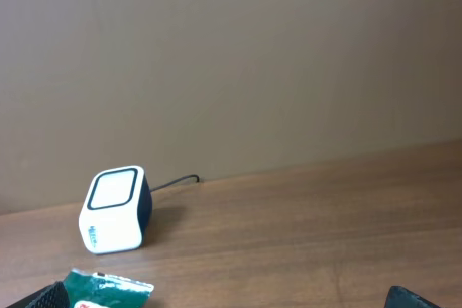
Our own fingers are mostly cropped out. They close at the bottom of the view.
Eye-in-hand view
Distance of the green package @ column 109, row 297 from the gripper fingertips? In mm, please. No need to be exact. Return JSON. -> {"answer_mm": 303}
